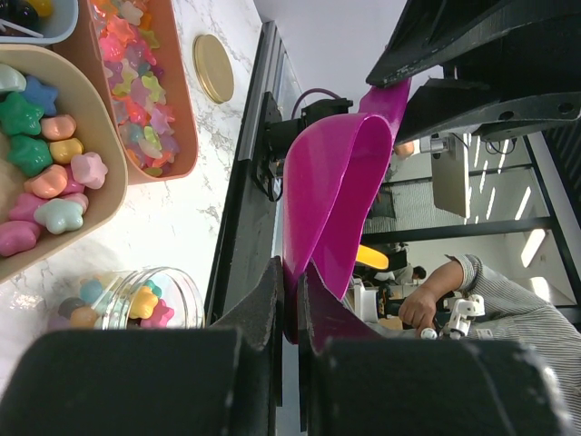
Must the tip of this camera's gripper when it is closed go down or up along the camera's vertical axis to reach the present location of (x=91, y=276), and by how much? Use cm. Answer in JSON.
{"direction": "down", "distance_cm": 2.3}

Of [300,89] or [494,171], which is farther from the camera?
[494,171]

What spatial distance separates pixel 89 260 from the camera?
0.840ft

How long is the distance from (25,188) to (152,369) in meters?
0.229

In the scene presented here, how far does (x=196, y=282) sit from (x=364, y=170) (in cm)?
28.0

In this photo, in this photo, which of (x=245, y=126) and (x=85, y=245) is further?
(x=245, y=126)

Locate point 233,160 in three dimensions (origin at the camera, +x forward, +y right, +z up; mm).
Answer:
(526, -91, 87)

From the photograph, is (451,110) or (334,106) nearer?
(451,110)

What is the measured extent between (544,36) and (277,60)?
0.626 m

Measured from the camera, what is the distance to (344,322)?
0.080 metres

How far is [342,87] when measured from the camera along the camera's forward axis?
89.8cm

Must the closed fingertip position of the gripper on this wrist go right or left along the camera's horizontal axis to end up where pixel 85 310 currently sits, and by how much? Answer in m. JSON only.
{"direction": "left", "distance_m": 0.130}

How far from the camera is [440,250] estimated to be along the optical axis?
424.8 cm

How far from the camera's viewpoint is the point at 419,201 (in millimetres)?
4305

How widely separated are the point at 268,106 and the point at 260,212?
7.82 inches

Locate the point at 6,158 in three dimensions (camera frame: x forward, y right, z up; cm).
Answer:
(20.1, -16.5, 3.5)

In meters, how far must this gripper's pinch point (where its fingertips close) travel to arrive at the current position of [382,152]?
0.060

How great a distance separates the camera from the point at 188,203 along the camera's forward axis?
0.383 meters

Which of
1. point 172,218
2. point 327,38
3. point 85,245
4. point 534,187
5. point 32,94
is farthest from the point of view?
point 534,187

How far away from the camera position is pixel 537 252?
4033mm

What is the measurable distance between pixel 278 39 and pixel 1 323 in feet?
2.385

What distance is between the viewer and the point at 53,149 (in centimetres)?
21.6

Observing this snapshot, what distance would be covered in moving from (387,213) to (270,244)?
13.048 feet

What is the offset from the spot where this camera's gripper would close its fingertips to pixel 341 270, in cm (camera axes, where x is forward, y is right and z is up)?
(1.4, 2.3, -0.5)

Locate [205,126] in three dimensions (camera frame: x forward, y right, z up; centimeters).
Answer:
(43.5, -11.0, 11.3)

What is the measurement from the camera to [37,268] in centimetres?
21.9

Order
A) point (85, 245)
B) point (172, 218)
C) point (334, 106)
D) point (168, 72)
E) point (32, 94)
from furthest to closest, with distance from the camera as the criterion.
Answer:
1. point (334, 106)
2. point (172, 218)
3. point (168, 72)
4. point (85, 245)
5. point (32, 94)
